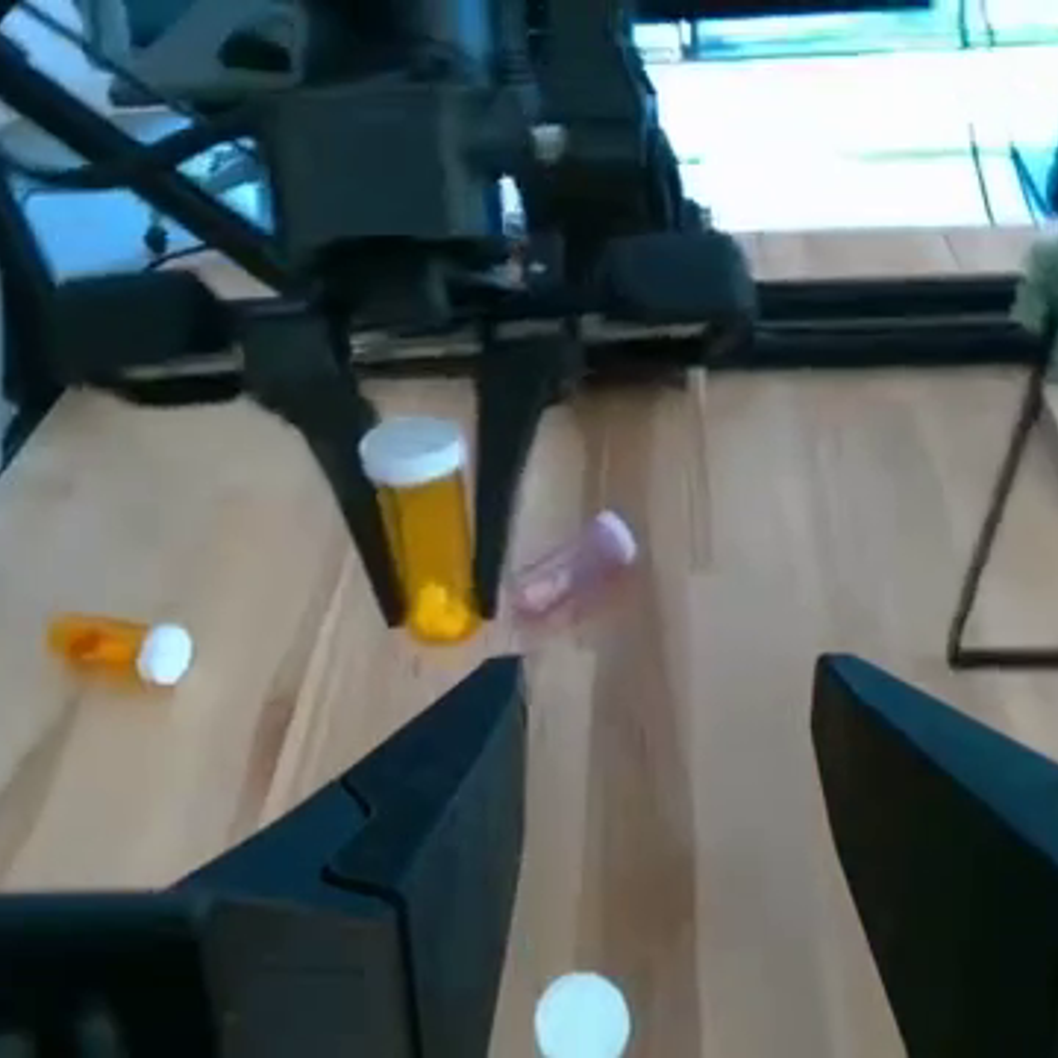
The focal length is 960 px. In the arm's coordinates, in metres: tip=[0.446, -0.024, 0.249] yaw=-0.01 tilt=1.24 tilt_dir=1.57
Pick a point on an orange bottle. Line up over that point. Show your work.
Orange bottle: pixel (424, 524)
Spot straight below the gripper: below the image
Gap right in the image ≈ -0.057 m
Gap up in the image ≈ 0.117 m
Image right, in the arm's axes = (cos(yaw), sin(yaw)) = (cos(-0.01), sin(-0.01)) = (1.000, -0.010)
Image up, in the arm's axes = (-sin(yaw), cos(yaw)) = (0.010, 1.000)
Move = gap right × image right + gap up × image up = -0.057 × (1.000, -0.010) + 0.117 × (0.010, 1.000) = (-0.056, 0.118) m
Target = tip + move = (0.446, -0.024) + (-0.056, 0.118) = (0.390, 0.094) m
Length of the move = √((-0.056)² + 0.118²) = 0.131 m
Lined up already (within 0.02 m)? 0.131 ≥ 0.02, so no
